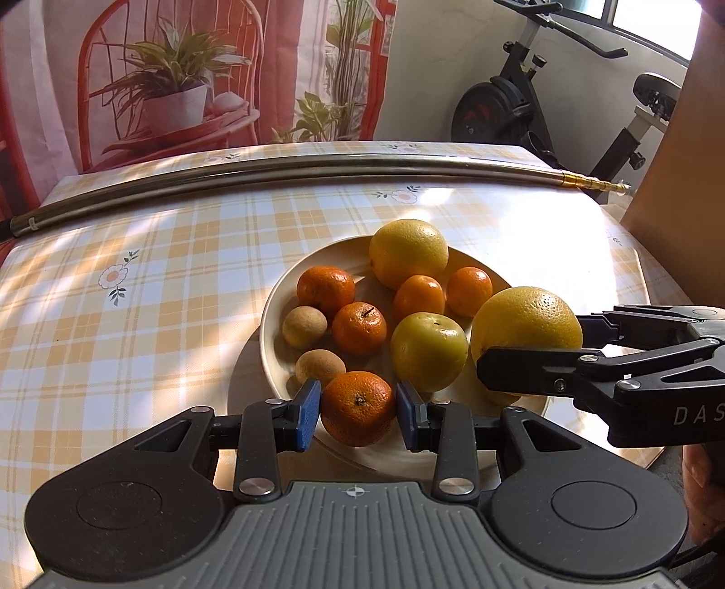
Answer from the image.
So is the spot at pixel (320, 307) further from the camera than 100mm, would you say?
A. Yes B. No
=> A. Yes
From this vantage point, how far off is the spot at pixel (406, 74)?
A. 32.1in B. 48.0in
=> B. 48.0in
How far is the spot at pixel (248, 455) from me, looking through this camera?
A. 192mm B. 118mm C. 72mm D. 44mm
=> C. 72mm
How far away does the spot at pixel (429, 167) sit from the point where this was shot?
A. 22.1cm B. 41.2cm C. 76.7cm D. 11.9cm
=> B. 41.2cm
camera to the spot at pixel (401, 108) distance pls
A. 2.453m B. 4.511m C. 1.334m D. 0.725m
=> C. 1.334m
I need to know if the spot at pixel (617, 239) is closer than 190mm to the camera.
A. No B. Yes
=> A. No
